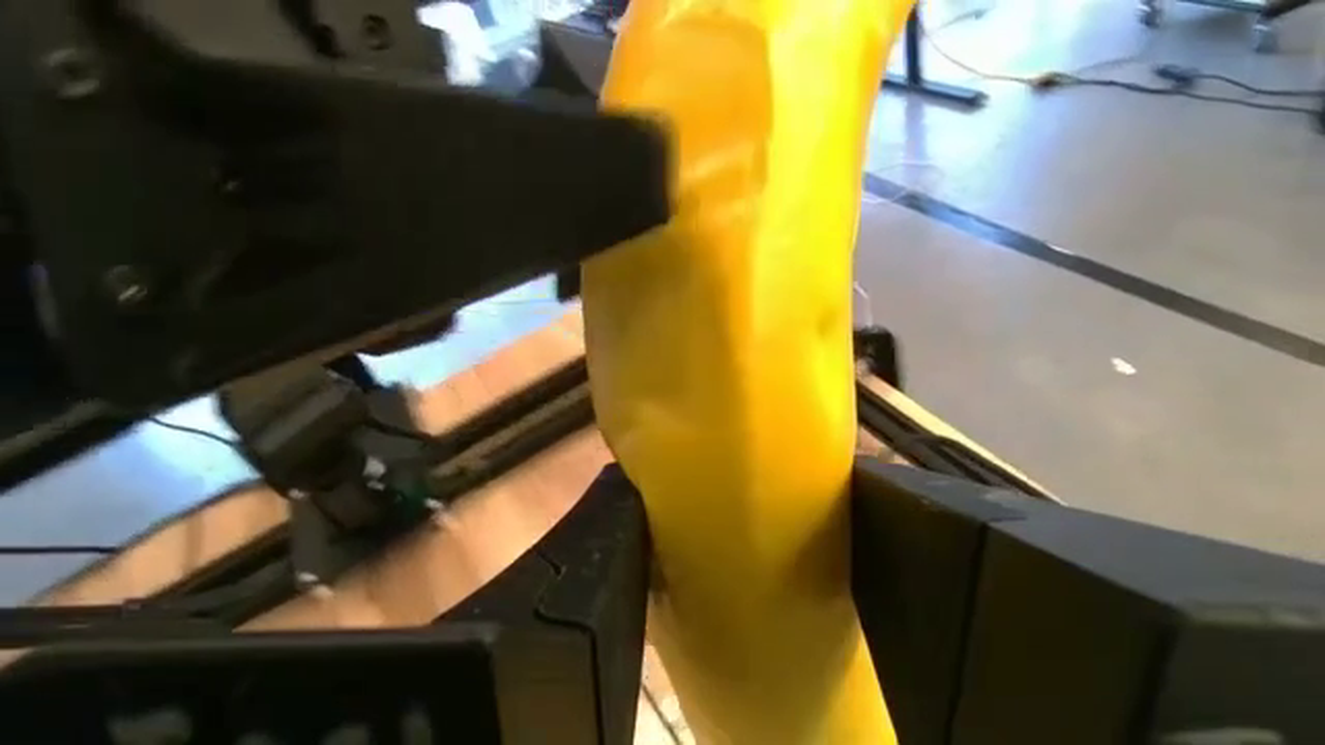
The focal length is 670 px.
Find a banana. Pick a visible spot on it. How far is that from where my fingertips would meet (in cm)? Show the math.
Where the fingertips would meet: pixel (738, 489), depth ≈ 10.9 cm
Banana: pixel (738, 311), depth ≈ 8.7 cm
Forward = object depth - fingertip depth = 8.7 - 10.9 = -2.2 cm
Right of the fingertips ≈ -0.2 cm
Down from the fingertips ≈ -2.7 cm
Distance = sqrt(forward^2 + right^2 + down^2) = sqrt((-2.2)^2 + (-0.2)^2 + (-2.7)^2) = 3.5 cm
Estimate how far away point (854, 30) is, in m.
0.09
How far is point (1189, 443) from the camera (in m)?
1.40
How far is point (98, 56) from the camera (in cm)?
8.1
